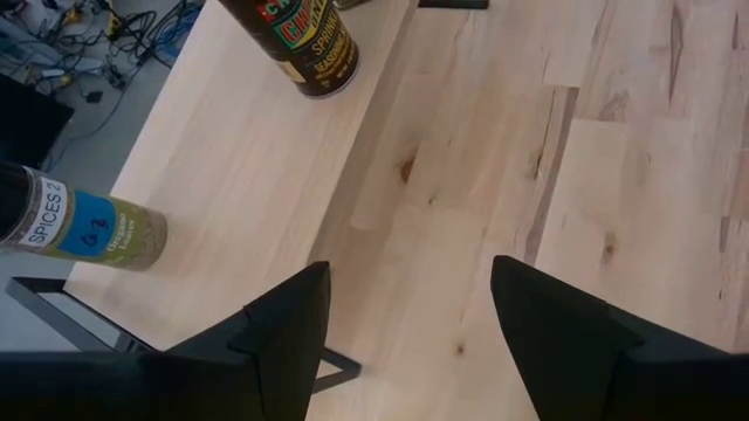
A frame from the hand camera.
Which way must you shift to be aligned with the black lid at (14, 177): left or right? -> Left
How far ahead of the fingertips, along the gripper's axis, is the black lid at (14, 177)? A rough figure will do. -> ~9 centimetres
